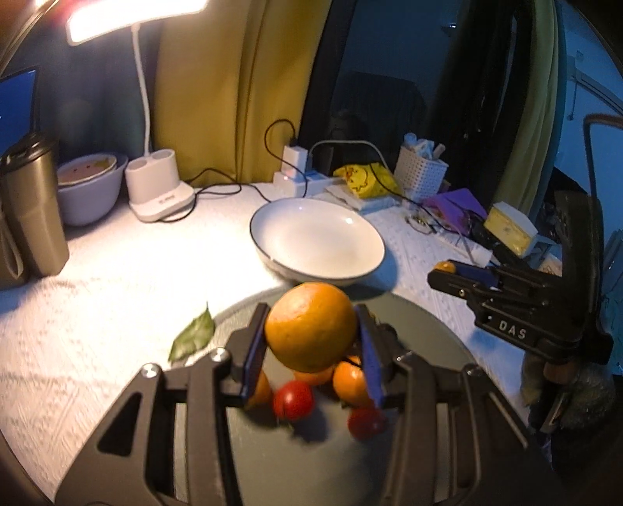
If the large orange at x=310, y=327 were picked up and set down right beside the small fruit at x=293, y=401, would it have moved mostly away from the camera or toward the camera?
[1] toward the camera
[2] away from the camera
2
If the camera moved only as far as the small fruit at x=293, y=401 is away, would it still fall short of the large orange at x=310, y=327?
[1] yes
[2] no
2
